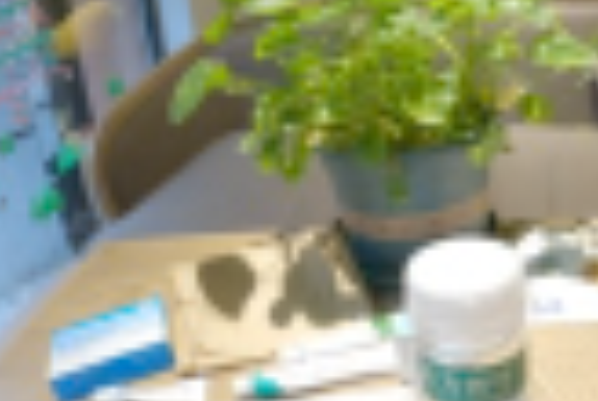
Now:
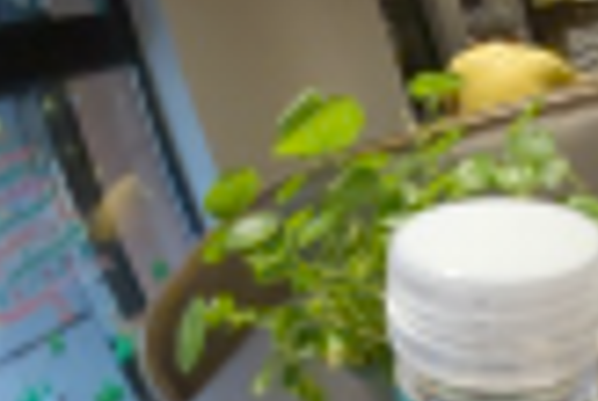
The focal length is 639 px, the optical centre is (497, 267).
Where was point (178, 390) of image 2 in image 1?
[118, 203]
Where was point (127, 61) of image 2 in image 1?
out of view
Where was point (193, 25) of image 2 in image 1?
out of view
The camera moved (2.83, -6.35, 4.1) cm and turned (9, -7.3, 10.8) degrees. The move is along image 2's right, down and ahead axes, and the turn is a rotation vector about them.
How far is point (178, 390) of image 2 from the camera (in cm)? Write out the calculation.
Same point in image 1: (118, 203)
Lens distortion: too large to triangulate
Depth by eye ≈ 113.2 cm
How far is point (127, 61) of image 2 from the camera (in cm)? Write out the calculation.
Same point in image 1: out of view, so can't triangulate
Depth by eye ≈ 148.9 cm
